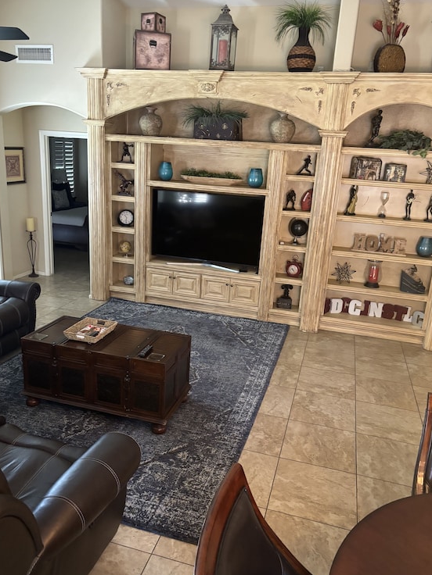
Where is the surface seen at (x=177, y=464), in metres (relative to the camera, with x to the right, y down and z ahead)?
(-0.25, 1.15, 3.01)

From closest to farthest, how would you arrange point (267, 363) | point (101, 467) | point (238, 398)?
point (101, 467) → point (238, 398) → point (267, 363)

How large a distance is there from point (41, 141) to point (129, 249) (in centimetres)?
213

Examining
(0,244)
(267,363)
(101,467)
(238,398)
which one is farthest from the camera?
(0,244)

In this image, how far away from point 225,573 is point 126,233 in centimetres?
520

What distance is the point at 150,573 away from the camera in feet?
7.37

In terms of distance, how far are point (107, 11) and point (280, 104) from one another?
91.7 inches

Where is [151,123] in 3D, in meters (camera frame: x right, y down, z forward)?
(-0.78, -1.99, 5.58)

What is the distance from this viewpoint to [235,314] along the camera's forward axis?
581cm

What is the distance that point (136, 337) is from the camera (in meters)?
3.73

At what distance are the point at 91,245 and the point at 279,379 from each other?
3.12 meters

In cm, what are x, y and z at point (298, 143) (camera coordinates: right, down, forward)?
(96, -168, 537)

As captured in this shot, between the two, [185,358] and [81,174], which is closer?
[185,358]

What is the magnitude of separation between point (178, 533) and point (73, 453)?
0.73 meters

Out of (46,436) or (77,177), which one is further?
(77,177)

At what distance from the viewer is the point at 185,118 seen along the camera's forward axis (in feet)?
18.9

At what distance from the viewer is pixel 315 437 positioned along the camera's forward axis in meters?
3.40

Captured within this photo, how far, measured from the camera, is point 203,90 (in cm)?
510

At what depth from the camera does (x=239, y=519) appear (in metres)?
1.36

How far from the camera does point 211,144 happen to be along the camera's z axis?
5342 millimetres

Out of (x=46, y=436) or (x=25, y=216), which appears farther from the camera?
(x=25, y=216)

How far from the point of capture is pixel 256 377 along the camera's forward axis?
4.26 metres

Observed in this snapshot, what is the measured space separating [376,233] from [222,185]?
1909 mm
